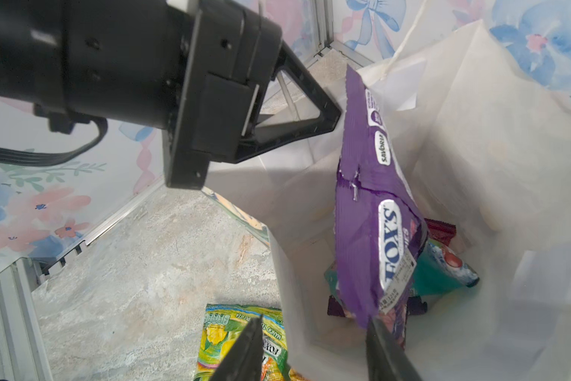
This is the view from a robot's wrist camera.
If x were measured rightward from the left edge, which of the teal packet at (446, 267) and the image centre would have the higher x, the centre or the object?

The object

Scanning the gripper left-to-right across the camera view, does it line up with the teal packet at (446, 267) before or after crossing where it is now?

After

